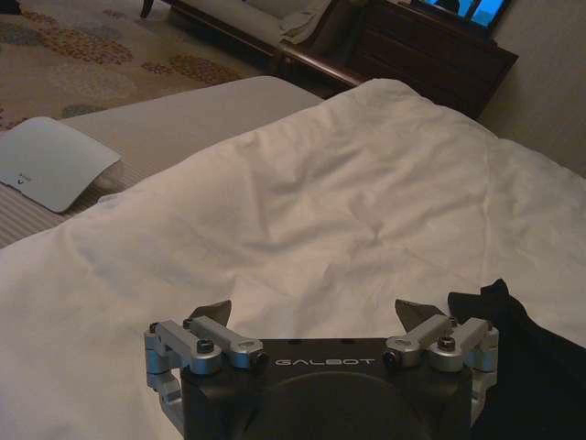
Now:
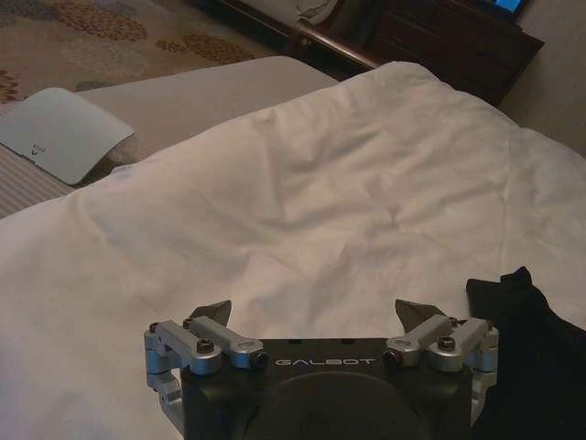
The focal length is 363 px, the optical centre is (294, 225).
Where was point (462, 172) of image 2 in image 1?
[443, 186]
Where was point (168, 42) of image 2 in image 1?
[154, 64]
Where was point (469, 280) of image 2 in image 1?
[450, 294]
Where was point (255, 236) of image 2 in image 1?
[240, 259]
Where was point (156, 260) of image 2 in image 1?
[143, 289]
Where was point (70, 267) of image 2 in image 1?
[57, 300]
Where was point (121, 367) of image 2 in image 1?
[109, 397]
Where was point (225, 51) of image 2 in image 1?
[211, 71]
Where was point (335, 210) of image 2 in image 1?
[319, 229]
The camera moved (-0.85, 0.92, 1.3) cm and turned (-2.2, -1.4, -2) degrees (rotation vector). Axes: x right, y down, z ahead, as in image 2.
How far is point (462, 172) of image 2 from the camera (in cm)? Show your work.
Same point in image 1: (443, 186)
Lens distortion: small
With the camera's turn undone = (443, 186) rotated by (2.2, 1.4, 2) degrees = (456, 177)
Disparity in x = 456 - 462 = -6 px, too small to triangulate
Depth ≈ 75.4 cm
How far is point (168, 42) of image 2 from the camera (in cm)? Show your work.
Same point in image 1: (154, 64)
Lens distortion: small
With the camera's turn undone = (154, 64) rotated by (2.2, 1.4, 2) degrees = (168, 44)
Disparity in y = 44 - 42 = 2 px, too small to triangulate
Depth ≈ 237.5 cm
